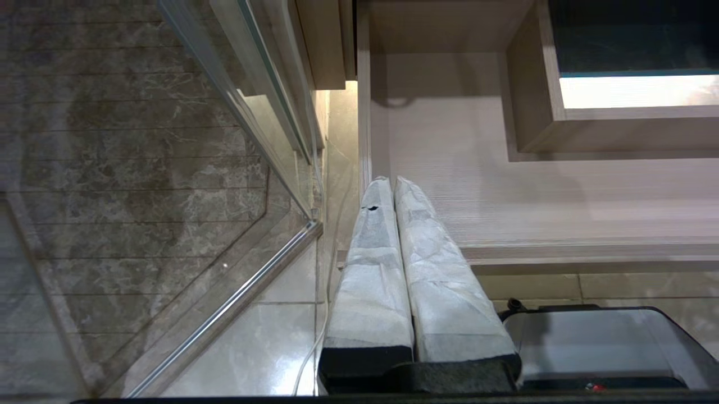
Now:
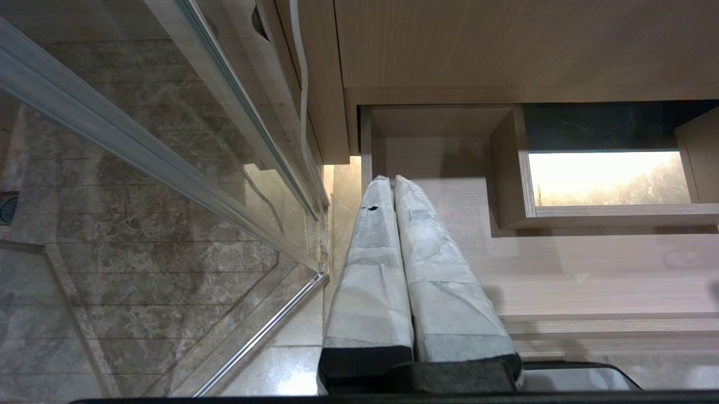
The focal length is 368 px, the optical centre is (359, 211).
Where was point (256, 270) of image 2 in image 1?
[242, 219]
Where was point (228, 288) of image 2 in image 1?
[211, 239]
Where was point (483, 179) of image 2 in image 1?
[498, 99]
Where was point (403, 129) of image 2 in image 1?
[404, 38]
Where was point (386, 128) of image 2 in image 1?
[385, 38]
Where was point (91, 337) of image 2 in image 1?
[57, 293]
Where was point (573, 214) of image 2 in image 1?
[609, 115]
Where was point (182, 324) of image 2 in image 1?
[159, 278]
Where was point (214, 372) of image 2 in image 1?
[193, 329]
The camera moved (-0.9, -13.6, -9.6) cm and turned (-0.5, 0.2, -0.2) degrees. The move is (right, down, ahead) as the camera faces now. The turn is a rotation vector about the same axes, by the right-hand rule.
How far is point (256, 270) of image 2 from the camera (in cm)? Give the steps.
Match in image 1: (242, 219)
Lens distortion: small
With the camera's turn undone = (242, 219) rotated by (0.5, -0.2, 0.2) degrees = (241, 215)
Disparity in y = 215 - 270 = -55 px
Pixels from centre = 215 - 211 = 4 px
Depth = (focal length * move down - pixels from centre * move ahead) / disparity = (368 * (-13.6) - 4 * (-9.6)) / (-55) = (-5004.8 - (-38.4)) / (-55) = -4966.4 / (-55) = 90.3 cm
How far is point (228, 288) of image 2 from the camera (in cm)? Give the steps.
Match in image 1: (211, 239)
Lens distortion: small
With the camera's turn undone = (211, 239) rotated by (0.5, -0.2, 0.2) degrees = (210, 235)
Disparity in y = 235 - 288 = -53 px
Pixels from centre = 235 - 211 = 24 px
Depth = (focal length * move down - pixels from centre * move ahead) / disparity = (368 * (-13.6) - 24 * (-9.6)) / (-53) = (-5004.8 - (-230.4)) / (-53) = -4774.4 / (-53) = 90.1 cm
